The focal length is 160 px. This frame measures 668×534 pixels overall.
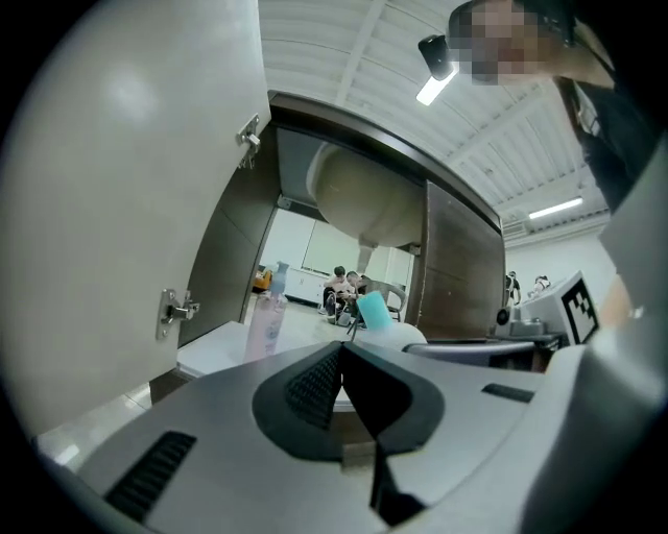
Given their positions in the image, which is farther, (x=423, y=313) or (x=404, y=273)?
(x=404, y=273)

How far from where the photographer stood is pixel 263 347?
8.90 inches

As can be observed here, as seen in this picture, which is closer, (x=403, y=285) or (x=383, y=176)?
(x=383, y=176)

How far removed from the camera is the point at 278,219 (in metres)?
4.013

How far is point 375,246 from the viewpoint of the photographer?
511mm

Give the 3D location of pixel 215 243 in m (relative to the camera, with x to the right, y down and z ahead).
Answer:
(-0.227, -0.043, 0.252)

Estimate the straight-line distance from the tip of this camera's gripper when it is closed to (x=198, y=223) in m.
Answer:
0.221

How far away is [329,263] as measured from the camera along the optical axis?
430.9 cm

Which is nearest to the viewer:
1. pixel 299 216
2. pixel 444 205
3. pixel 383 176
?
pixel 444 205

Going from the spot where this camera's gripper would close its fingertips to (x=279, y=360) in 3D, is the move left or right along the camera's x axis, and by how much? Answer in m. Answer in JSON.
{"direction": "left", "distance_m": 0.039}

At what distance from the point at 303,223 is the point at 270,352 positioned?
13.922 feet

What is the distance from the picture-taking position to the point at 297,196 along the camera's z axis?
2.061 ft

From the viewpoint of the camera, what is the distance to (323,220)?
68.7 centimetres

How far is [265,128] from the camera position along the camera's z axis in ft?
0.860

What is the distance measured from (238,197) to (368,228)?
359mm

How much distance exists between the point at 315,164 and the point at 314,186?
0.294 feet

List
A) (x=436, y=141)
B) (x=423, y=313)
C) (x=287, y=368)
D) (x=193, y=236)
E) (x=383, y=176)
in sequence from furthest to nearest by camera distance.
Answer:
(x=436, y=141) > (x=383, y=176) > (x=423, y=313) > (x=193, y=236) > (x=287, y=368)

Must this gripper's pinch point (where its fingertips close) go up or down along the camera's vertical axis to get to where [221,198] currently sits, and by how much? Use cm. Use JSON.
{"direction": "up", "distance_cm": 17.2}

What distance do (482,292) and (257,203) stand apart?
643 mm

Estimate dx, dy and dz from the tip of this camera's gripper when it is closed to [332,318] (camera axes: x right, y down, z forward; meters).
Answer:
(-0.062, 0.668, 1.992)

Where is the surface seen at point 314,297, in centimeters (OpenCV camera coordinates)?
(-49.2, 71.5, 351.0)

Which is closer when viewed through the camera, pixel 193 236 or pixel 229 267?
pixel 193 236

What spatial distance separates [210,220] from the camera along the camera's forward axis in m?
0.214

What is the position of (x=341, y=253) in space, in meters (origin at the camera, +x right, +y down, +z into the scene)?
(0.155, -0.353, 4.439)

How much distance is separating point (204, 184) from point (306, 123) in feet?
0.733

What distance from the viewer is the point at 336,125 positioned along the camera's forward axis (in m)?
0.245

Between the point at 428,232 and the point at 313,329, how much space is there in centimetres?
159.3
